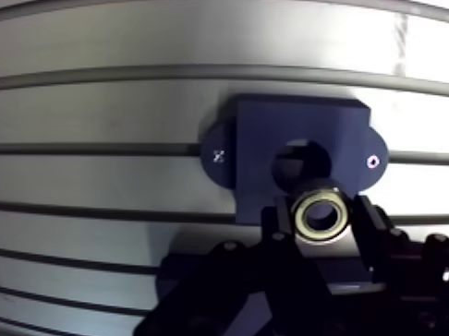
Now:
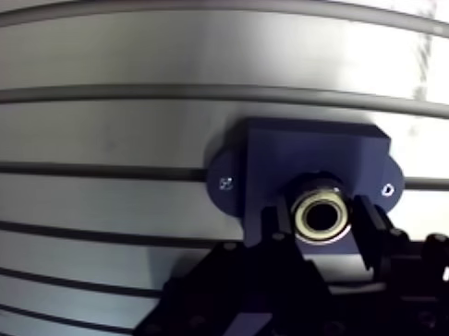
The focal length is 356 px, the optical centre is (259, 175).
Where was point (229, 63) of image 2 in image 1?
[220, 44]
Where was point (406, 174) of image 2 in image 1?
[390, 148]
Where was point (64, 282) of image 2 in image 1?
[67, 262]
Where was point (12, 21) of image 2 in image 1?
[22, 13]
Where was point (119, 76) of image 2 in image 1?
[120, 59]
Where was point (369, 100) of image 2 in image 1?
[351, 76]
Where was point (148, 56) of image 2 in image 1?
[146, 40]
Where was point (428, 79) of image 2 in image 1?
[406, 56]
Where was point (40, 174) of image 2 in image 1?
[46, 155]
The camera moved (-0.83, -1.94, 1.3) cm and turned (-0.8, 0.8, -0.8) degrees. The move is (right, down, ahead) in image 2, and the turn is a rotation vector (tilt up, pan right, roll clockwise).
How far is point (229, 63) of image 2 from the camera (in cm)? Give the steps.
In image 1: (220, 44)
Lens distortion: too large to triangulate
Depth ≈ 18.1 cm
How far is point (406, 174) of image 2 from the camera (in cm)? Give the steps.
In image 1: (390, 148)
Lens distortion: too large to triangulate
Depth ≈ 21.2 cm
